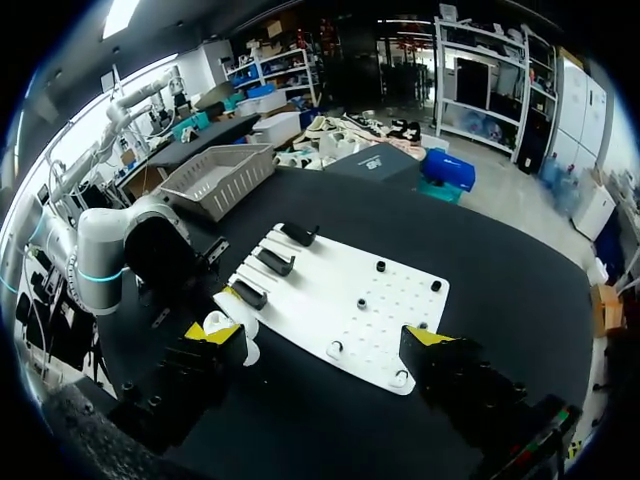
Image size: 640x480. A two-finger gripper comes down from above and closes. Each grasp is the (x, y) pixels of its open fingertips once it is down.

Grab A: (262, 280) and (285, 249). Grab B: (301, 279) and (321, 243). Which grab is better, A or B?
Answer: A

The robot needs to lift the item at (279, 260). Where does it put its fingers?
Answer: [[269, 278], [286, 255]]

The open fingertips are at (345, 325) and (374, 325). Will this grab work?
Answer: No

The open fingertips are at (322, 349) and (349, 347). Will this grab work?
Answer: Yes

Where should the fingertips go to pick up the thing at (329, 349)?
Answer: [[321, 350], [351, 351]]

